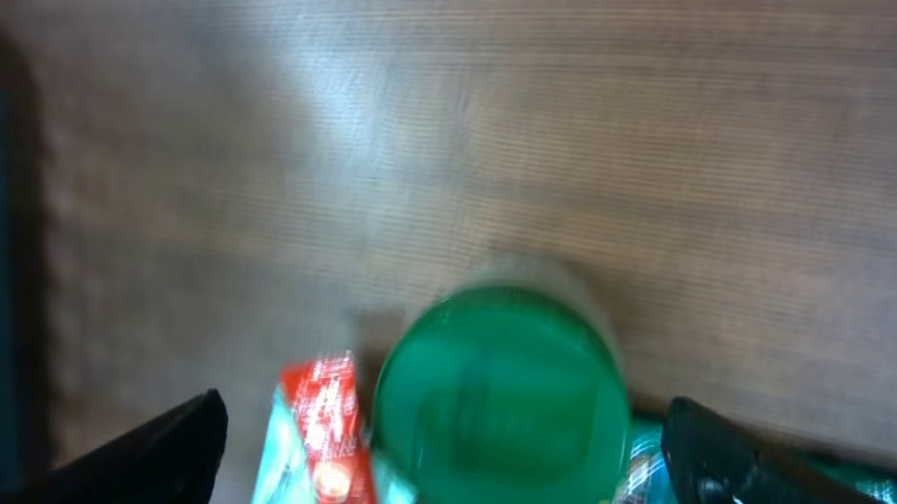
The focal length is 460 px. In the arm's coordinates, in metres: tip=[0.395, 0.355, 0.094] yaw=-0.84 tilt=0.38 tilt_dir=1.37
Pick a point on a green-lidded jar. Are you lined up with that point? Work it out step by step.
Green-lidded jar: at (502, 405)
Where the gripper would land: (464, 376)
Error right in the picture ≈ 0.010 m
Error up in the picture ≈ -0.007 m
Picture right, in the arm's axes = (cos(yaw), sin(yaw)) = (cos(-0.84), sin(-0.84)) = (0.667, -0.745)
Picture up, in the arm's axes = (-sin(yaw), cos(yaw)) = (0.745, 0.667)
Move = error right × picture right + error up × picture up = 0.010 × (0.667, -0.745) + (-0.007) × (0.745, 0.667) = (0.001, -0.012) m
New position = tip + move = (0.395, 0.355) + (0.001, -0.012) = (0.396, 0.343) m
Length of the move = √(0.001² + (-0.012)²) = 0.012 m
Lined up (within 0.02 m)? 0.012 < 0.02, so yes
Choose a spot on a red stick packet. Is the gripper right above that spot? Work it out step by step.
Red stick packet: at (318, 382)
Where the gripper would land: (464, 376)
Error right in the picture ≈ -0.073 m
Error up in the picture ≈ -0.034 m
Picture right, in the arm's axes = (cos(yaw), sin(yaw)) = (cos(-0.84), sin(-0.84)) = (0.667, -0.745)
Picture up, in the arm's axes = (-sin(yaw), cos(yaw)) = (0.745, 0.667)
Move = error right × picture right + error up × picture up = -0.073 × (0.667, -0.745) + (-0.034) × (0.745, 0.667) = (-0.074, 0.032) m
New position = tip + move = (0.395, 0.355) + (-0.074, 0.032) = (0.321, 0.387) m
Length of the move = √((-0.074)² + 0.032²) = 0.081 m
Lined up (within 0.02 m)? 0.081 ≥ 0.02, so no
